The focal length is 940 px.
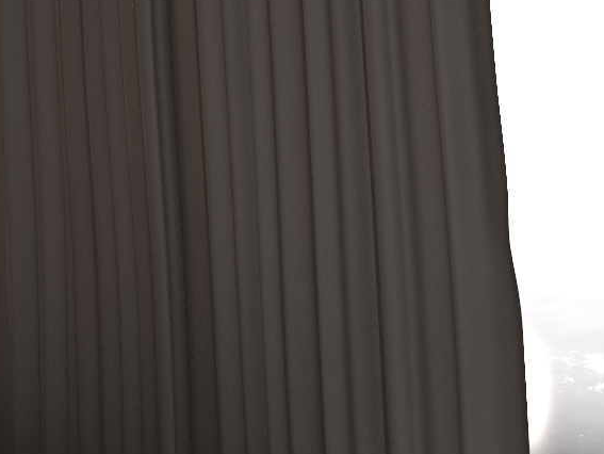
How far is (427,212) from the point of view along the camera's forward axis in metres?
1.16

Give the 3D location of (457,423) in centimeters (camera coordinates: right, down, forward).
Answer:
(19, 24, 118)

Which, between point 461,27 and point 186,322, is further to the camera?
point 186,322

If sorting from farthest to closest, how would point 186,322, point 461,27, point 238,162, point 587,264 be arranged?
point 587,264 → point 186,322 → point 238,162 → point 461,27

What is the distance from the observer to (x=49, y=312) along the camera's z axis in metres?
1.81

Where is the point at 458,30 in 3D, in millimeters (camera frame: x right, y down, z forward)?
(183, -229, 1080)

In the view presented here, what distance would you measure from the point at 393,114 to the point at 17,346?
1.05 meters

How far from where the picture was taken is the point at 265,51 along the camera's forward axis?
4.34 feet

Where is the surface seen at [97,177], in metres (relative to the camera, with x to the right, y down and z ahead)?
(-0.36, -0.09, 1.68)

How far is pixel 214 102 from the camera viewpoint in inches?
56.0

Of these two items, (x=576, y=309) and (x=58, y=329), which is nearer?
(x=58, y=329)

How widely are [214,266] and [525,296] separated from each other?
353cm

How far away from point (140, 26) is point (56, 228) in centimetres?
48

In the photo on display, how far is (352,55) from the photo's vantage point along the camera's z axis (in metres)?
1.23

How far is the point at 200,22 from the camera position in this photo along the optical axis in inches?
55.6

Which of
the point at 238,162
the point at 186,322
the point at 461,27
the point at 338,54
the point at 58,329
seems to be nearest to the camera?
the point at 461,27

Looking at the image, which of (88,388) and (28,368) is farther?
(28,368)

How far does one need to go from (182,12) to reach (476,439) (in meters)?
0.78

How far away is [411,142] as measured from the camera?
3.81 ft

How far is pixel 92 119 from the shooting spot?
5.48 feet

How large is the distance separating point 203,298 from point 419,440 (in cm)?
44

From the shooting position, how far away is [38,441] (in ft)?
6.29

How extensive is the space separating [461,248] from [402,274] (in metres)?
0.11
